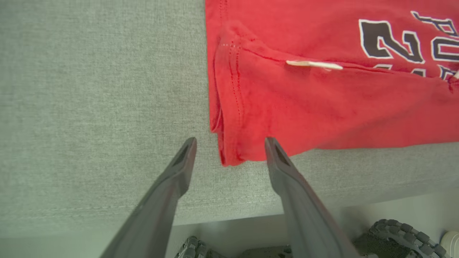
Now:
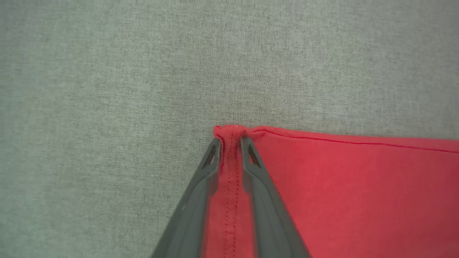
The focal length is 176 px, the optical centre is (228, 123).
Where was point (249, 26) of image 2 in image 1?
out of view
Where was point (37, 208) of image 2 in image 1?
out of view
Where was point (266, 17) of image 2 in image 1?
out of view
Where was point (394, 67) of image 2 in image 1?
out of view
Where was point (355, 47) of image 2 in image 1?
out of view
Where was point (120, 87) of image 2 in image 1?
out of view
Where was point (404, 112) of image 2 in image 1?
out of view
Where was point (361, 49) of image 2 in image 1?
out of view
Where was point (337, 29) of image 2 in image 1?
out of view
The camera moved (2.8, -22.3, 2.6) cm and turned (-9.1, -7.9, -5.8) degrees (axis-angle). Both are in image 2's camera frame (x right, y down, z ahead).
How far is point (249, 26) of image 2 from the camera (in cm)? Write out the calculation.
In image 1: out of view, so can't triangulate
Depth by eye ≈ 10.6 cm
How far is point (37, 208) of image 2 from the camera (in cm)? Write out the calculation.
In image 1: out of view, so can't triangulate
Depth by eye ≈ 9.7 cm
